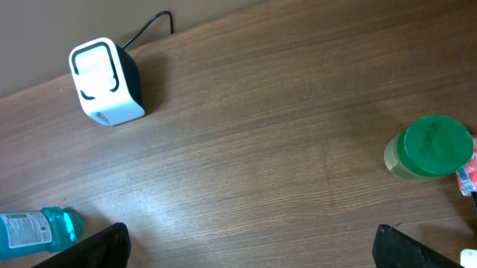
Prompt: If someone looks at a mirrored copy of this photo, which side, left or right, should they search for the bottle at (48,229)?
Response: Right.

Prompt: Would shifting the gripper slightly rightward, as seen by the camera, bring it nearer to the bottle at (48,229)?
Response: No.

